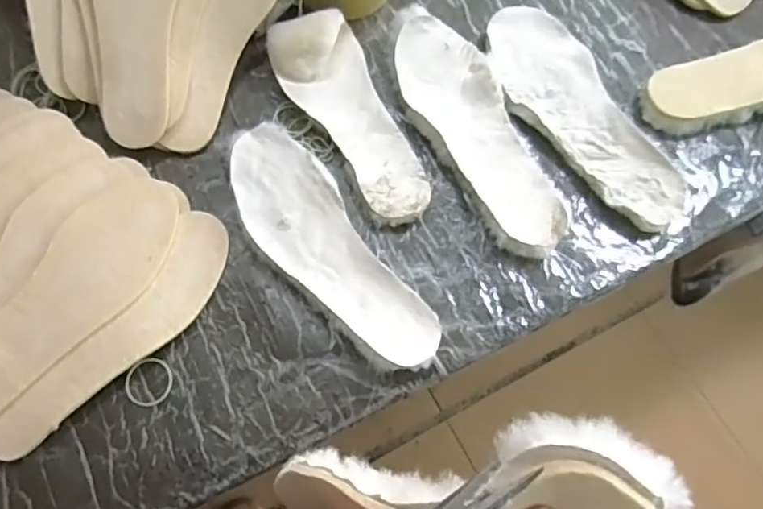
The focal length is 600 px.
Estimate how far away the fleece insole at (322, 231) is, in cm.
55.3
